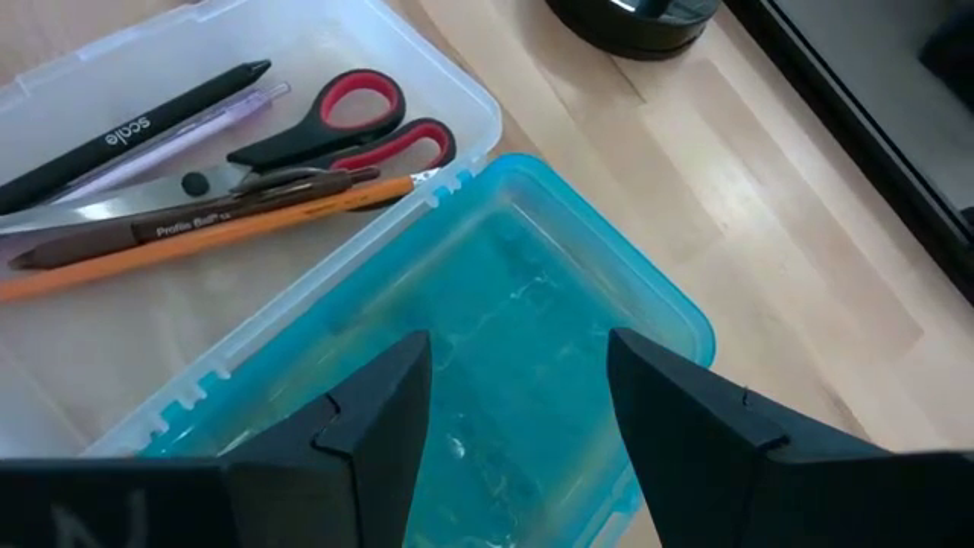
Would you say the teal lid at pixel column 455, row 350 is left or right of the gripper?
Confirmed: left.
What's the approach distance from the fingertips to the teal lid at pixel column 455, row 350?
Approximately 97 mm.
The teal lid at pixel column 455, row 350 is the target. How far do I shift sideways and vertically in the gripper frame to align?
Move 24 mm left and 53 mm down.
